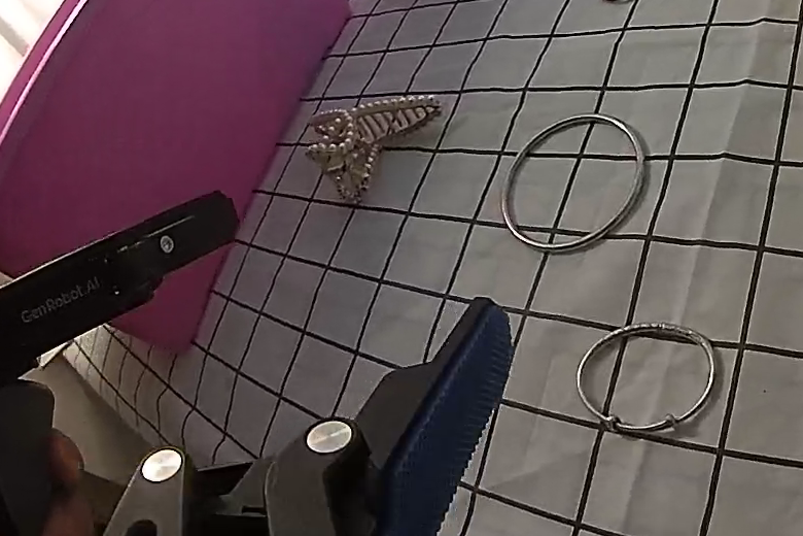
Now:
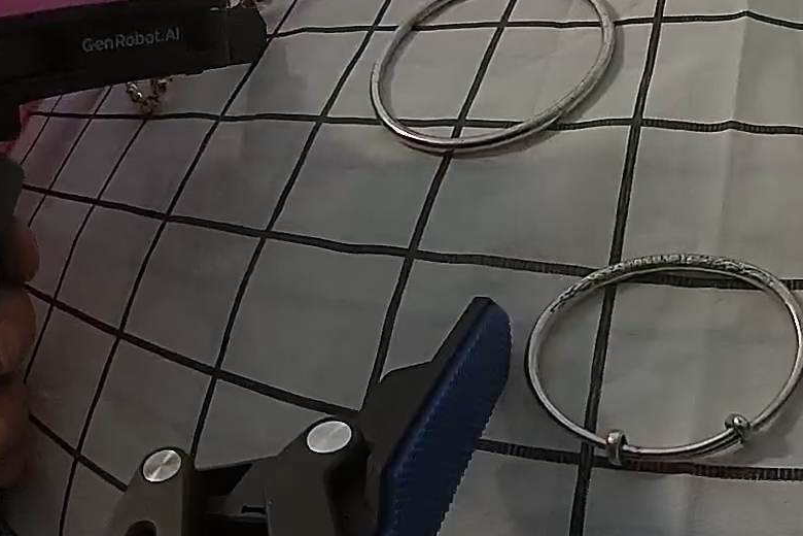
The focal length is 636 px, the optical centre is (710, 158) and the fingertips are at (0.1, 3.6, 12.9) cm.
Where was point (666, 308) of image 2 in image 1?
[651, 351]
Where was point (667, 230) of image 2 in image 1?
[657, 306]
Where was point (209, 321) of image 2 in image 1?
[413, 346]
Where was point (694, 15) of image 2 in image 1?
[693, 154]
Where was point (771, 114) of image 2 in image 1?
[727, 235]
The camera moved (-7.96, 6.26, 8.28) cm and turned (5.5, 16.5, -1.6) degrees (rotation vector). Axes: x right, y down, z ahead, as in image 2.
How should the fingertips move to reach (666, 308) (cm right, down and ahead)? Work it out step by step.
Same point in image 1: (651, 351)
Lens distortion: small
Corrected for the turn = (651, 351) rotated by (-5.5, -16.5, 1.6) degrees = (442, 433)
Shift in x = 442 - 666 = -224 px
Pixels from centre = 442 - 710 = -268 px
Depth = (focal length * move right - pixels from centre * move ahead) / shift = (636 * (-7.96) - (-268) * 8.28) / (-224) = (-5062.56 - (-2219.04)) / (-224) = -2843.52 / (-224) = 12.7 cm
Right of the camera = (x - centre x) * depth / focal length = (666 - 710) * 12.7 / 636 = -0.9 cm
Down from the camera = (y - centre y) * depth / focal length = (308 - 158) * 12.7 / 636 = 3.0 cm
From the fingertips = (right, down, depth) - fingertips = (-0.9, 3.0, 12.7) - (0.1, 3.6, 12.9) = (-1.0, -0.6, -0.2) cm
Is that point where the fingertips would close? yes
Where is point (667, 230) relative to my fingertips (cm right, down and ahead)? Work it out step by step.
Same point in image 1: (657, 306)
Lens distortion: small
Corrected for the turn = (657, 306) rotated by (-5.5, -16.5, 1.6) degrees = (452, 381)
Shift in x = 452 - 667 = -215 px
Pixels from centre = 452 - 710 = -258 px
Depth = (focal length * move right - pixels from centre * move ahead) / shift = (636 * (-7.96) - (-258) * 8.28) / (-215) = (-5062.56 - (-2136.24)) / (-215) = -2926.32 / (-215) = 13.6 cm
Right of the camera = (x - centre x) * depth / focal length = (667 - 710) * 13.6 / 636 = -0.9 cm
Down from the camera = (y - centre y) * depth / focal length = (230 - 158) * 13.6 / 636 = 1.5 cm
From the fingertips = (right, down, depth) - fingertips = (-0.9, 1.5, 13.6) - (0.1, 3.6, 12.9) = (-1.0, -2.1, 0.7) cm
Is that point where the fingertips would close? no
